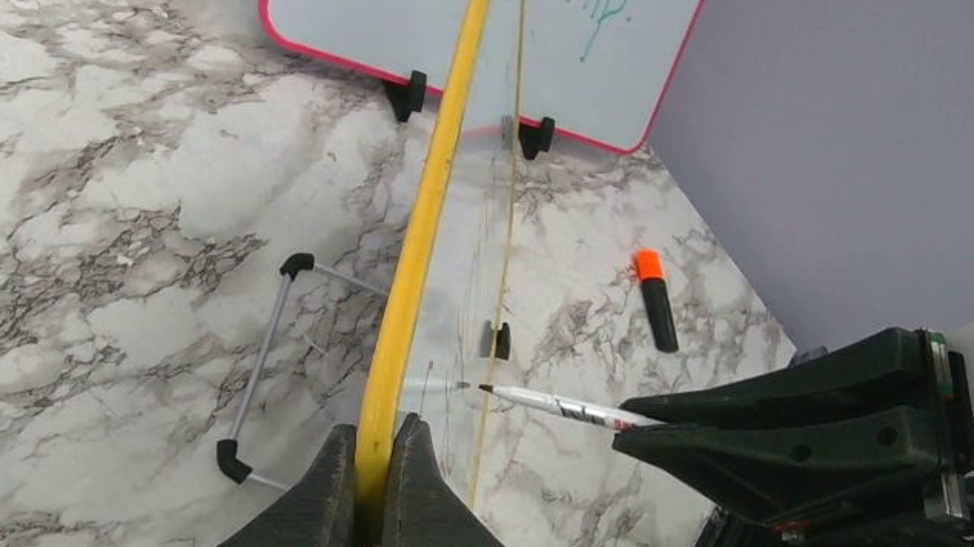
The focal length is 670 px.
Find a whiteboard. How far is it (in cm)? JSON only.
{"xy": [609, 23], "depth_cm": 60.1}
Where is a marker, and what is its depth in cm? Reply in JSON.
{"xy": [650, 268], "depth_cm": 65.8}
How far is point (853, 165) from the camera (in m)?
0.70
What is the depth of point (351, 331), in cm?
43.6
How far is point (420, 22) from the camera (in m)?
0.52
